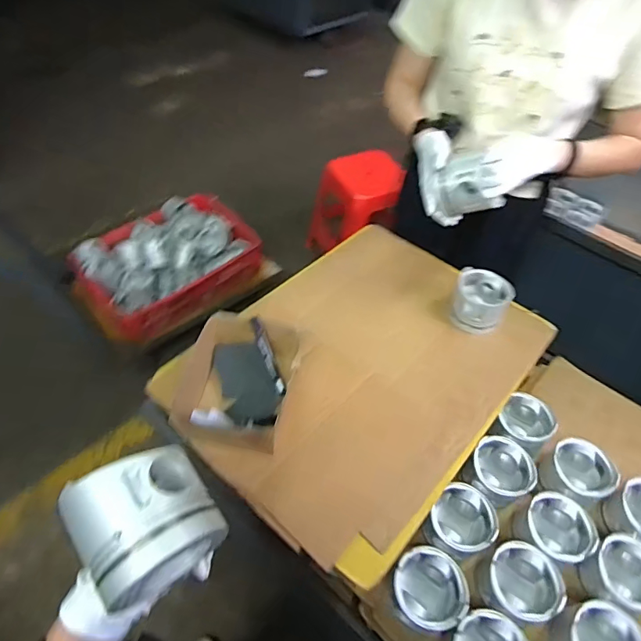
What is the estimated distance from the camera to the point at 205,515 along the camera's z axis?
1.251 ft

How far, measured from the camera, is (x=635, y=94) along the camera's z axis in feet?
2.680

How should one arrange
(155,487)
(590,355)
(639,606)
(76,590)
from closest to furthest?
(155,487) < (76,590) < (639,606) < (590,355)

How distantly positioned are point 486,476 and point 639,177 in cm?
157.4

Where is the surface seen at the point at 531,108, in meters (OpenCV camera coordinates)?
(0.375, -0.378, 0.831)

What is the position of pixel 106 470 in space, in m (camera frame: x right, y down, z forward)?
(-0.166, 0.116, 0.363)

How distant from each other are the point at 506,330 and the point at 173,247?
1.156 m

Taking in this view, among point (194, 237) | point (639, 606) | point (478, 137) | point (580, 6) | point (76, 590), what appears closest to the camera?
point (76, 590)

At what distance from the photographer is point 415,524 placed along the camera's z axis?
69.9cm

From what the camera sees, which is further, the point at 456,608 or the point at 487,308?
the point at 487,308

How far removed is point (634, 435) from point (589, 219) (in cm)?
114.3

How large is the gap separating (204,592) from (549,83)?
150.7 cm

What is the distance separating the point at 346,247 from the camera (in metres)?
1.087

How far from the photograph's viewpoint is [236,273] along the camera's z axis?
5.981 ft

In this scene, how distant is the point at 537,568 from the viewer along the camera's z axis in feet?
2.284

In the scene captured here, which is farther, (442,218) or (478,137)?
(478,137)

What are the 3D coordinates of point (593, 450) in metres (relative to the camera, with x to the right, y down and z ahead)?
(0.472, 0.225, 0.808)

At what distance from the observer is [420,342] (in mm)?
919

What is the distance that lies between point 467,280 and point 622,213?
133.2 cm

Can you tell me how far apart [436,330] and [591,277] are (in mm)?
577

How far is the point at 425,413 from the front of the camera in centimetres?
81.5

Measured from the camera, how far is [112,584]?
0.333 m

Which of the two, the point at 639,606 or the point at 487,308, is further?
the point at 487,308
